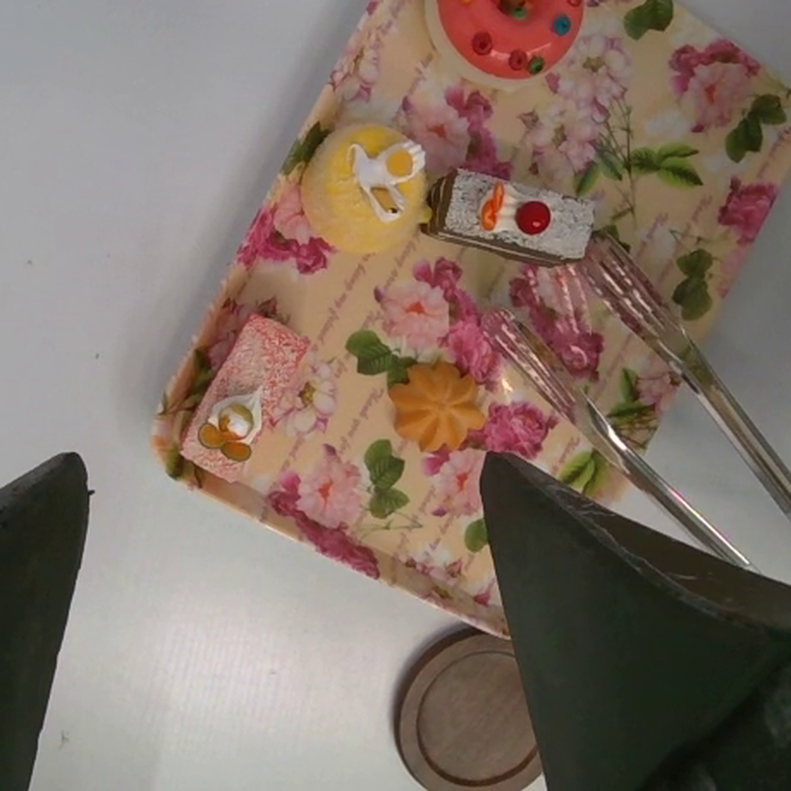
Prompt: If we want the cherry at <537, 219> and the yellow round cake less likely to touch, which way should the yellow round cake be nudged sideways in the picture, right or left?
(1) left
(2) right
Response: (1) left

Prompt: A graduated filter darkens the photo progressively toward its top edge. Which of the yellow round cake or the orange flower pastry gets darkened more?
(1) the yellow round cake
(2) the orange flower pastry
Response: (1) the yellow round cake

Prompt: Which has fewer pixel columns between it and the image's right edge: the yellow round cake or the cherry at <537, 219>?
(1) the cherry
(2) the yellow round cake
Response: (1) the cherry

